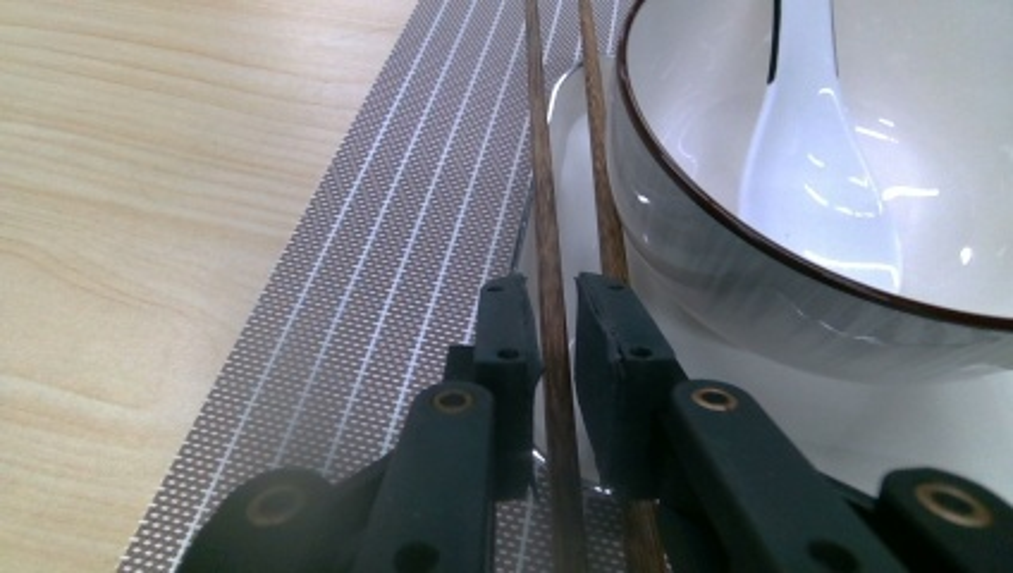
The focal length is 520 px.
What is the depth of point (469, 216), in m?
0.17
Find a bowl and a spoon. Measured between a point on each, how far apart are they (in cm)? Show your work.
Bowl: pixel (923, 70), depth ≈ 13.4 cm
Spoon: pixel (811, 204), depth ≈ 13.4 cm
Gap across the image ≈ 4.6 cm
Depth gap = 13.4 - 13.4 = 0.0 cm
Distance = √(gap across the image² + depth gap²) = √(4.6² + 0.0²) = 4.6 cm
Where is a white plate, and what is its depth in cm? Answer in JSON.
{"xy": [866, 428], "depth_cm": 13.3}
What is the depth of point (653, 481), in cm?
7.7
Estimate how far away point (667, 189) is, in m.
0.09
